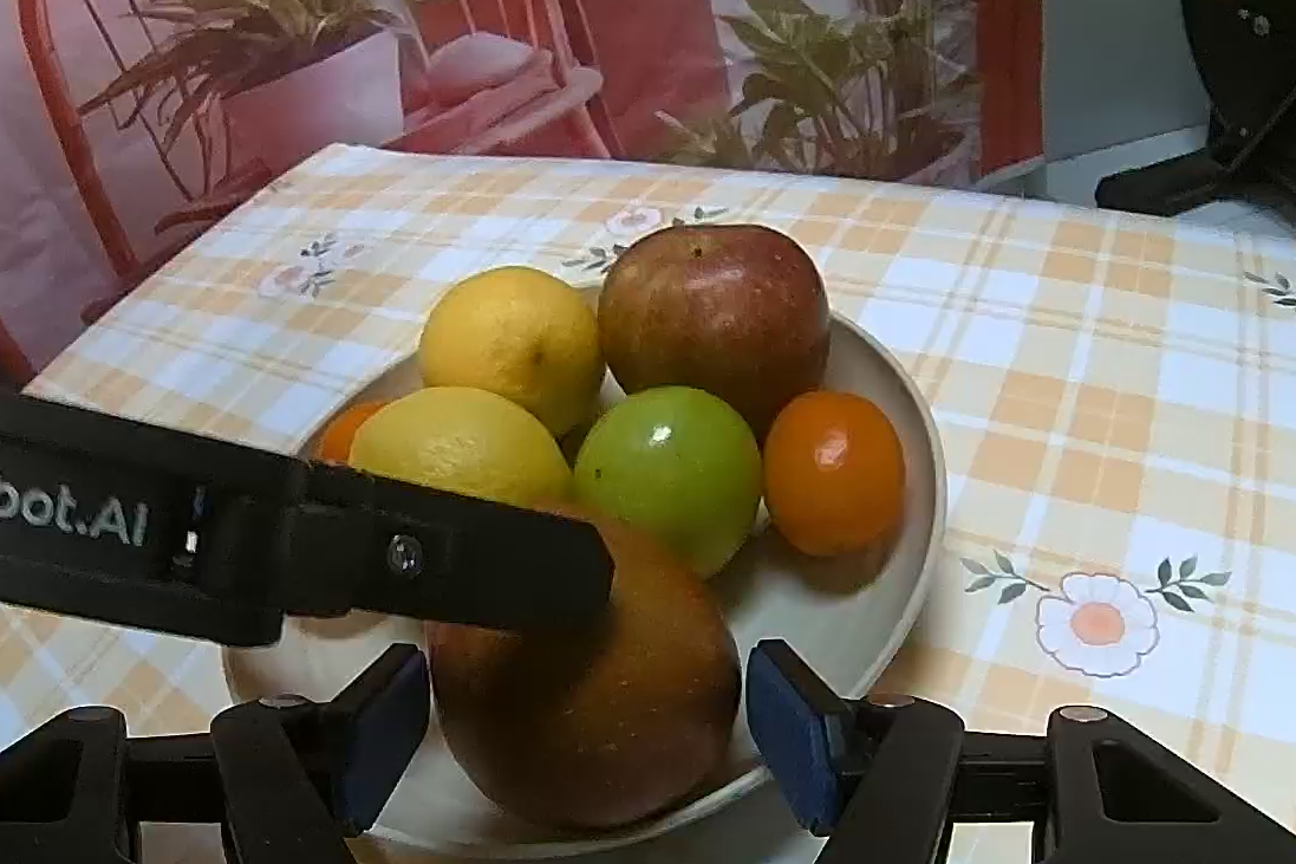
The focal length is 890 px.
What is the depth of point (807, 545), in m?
0.207
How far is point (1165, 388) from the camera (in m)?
0.227
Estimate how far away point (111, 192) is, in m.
0.598
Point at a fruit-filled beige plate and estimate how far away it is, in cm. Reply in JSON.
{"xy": [848, 616], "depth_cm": 19.9}
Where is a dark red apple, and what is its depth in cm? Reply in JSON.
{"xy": [723, 312], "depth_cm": 21.9}
